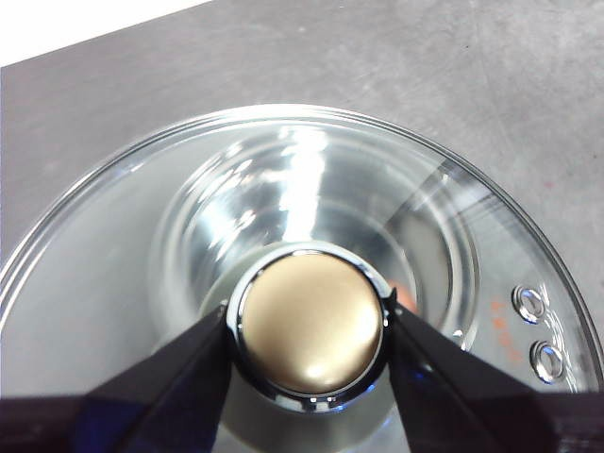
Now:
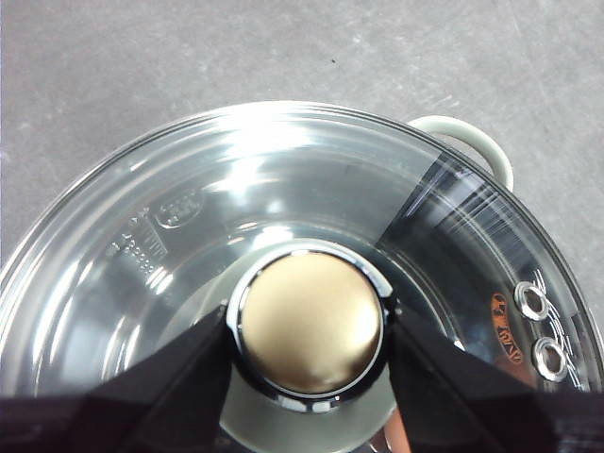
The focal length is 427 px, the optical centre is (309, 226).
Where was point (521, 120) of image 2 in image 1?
[483, 146]
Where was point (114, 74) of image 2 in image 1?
[196, 105]
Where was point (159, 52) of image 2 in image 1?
[226, 91]
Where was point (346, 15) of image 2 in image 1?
[359, 69]
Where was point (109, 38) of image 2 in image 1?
[192, 81]
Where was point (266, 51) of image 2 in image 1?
[301, 93]
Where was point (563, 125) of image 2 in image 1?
[514, 150]
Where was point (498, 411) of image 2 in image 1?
on the gripper
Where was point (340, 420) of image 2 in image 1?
moved
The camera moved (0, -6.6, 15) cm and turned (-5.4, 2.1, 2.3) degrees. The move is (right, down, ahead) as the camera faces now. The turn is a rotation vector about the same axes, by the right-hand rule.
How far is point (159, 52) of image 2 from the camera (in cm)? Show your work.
Match in image 1: (226, 91)
Lens distortion: small
With the camera's turn undone = (226, 91) rotated by (5.4, -2.1, -2.3) degrees = (200, 48)
Shift in x = 200 - 159 = 41 px
Pixels from centre = 200 - 309 = -109 px
Depth = (focal length × move right - pixels from centre × move ahead) / shift = (427 × 0 - (-109) × 15) / 41 = (0 - (-1635)) / 41 = 1635 / 41 = 39.9 cm
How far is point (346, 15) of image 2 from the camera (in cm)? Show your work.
Match in image 1: (359, 69)
Lens distortion: small
With the camera's turn undone = (359, 69) rotated by (5.4, -2.1, -2.3) degrees = (338, 21)
Shift in x = 338 - 346 = -8 px, too small to triangulate
Depth by eye ≈ 44.8 cm
